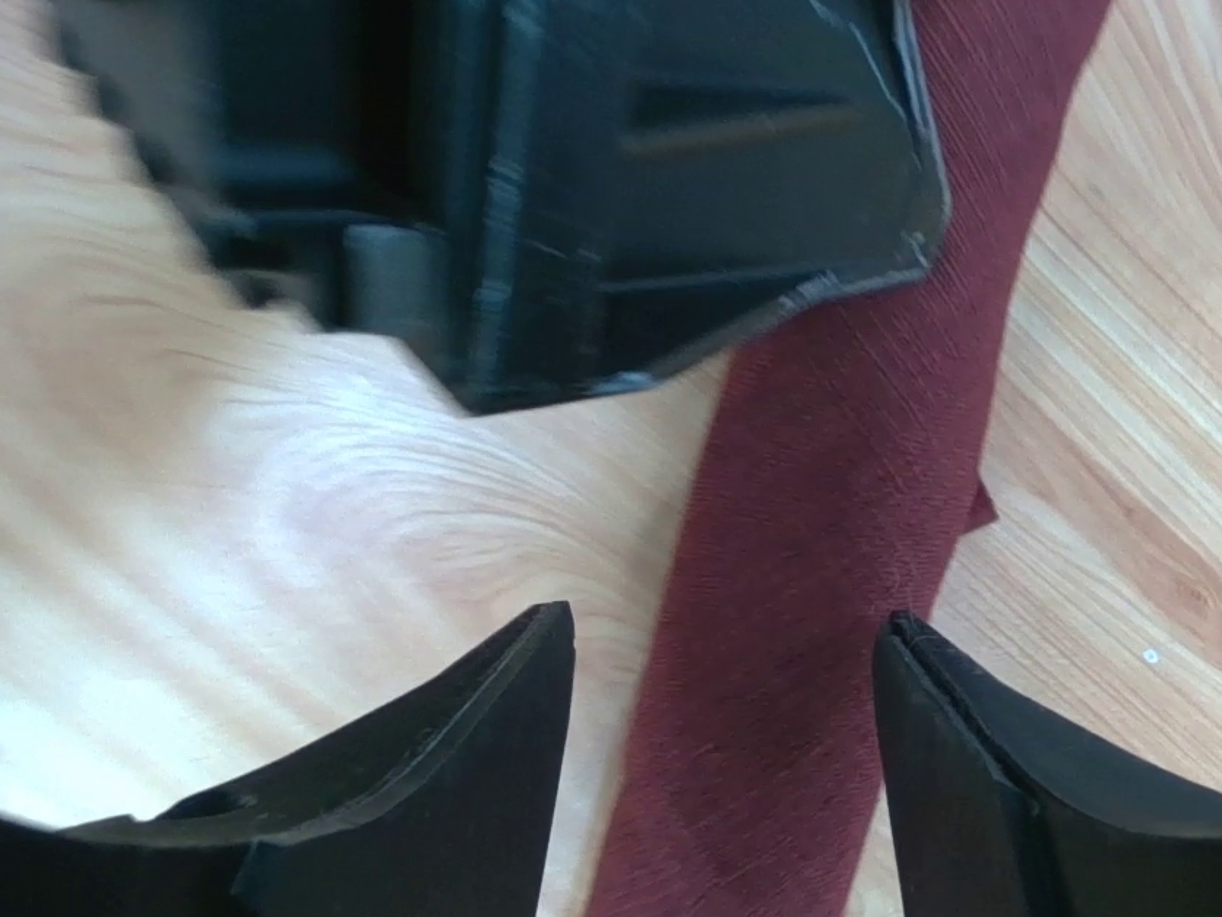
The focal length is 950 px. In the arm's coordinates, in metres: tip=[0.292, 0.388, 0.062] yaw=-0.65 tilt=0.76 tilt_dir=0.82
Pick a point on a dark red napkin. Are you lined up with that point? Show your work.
Dark red napkin: at (833, 502)
Where the gripper would land if lowered straight down: (704, 592)
Offset right in the picture ≈ 0.024 m
Offset up in the picture ≈ 0.018 m
Picture right, in the arm's axes = (cos(yaw), sin(yaw)) = (cos(-0.65), sin(-0.65)) = (0.796, -0.605)
Picture up, in the arm's axes = (-sin(yaw), cos(yaw)) = (0.605, 0.796)
Move = offset right * picture right + offset up * picture up = 0.024 * (0.796, -0.605) + 0.018 * (0.605, 0.796) = (0.030, 0.000) m
New position = tip + move = (0.292, 0.388) + (0.030, 0.000) = (0.322, 0.388) m
Distance to move = sqrt(0.030^2 + 0.000^2) = 0.030 m
Lined up (within 0.02 m)? 0.030 >= 0.02, so no
